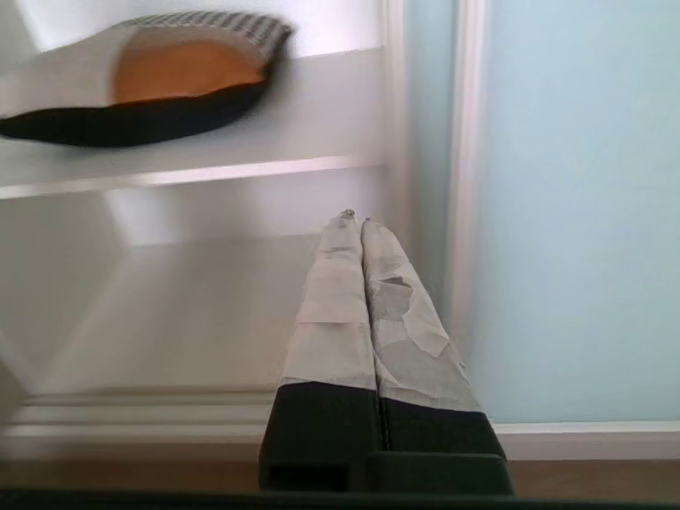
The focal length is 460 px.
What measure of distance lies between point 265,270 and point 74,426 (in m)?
0.49

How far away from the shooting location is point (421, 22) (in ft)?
1.33

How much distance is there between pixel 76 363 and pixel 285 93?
71.3cm

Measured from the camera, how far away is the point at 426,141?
47.5 centimetres

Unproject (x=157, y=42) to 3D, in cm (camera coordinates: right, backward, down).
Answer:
(-25.1, -61.4, -29.3)

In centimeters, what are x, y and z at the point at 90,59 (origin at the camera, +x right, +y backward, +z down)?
(-34.0, -60.3, -26.6)

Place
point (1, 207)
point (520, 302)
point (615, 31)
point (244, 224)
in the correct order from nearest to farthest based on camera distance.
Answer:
point (615, 31) → point (520, 302) → point (1, 207) → point (244, 224)

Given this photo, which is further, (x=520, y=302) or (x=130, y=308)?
(x=130, y=308)

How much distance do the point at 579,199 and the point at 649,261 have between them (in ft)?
0.41

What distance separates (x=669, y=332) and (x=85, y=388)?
98.8cm

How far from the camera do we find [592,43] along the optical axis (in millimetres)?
381

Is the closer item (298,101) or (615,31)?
(615,31)

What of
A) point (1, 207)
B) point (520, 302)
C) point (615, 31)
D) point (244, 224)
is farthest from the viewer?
point (244, 224)

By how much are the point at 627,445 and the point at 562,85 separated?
613mm

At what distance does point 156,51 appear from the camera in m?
0.60

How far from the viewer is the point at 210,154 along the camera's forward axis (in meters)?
0.59

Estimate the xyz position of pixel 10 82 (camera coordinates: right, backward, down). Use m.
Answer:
(-0.443, -0.588, -0.232)

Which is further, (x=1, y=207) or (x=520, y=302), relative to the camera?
(x=1, y=207)

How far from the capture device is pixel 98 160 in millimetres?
614

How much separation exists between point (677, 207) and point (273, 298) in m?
0.73

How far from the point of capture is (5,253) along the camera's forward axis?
0.82m

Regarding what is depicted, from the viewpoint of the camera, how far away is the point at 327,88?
0.73 meters

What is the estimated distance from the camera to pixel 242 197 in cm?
107.7
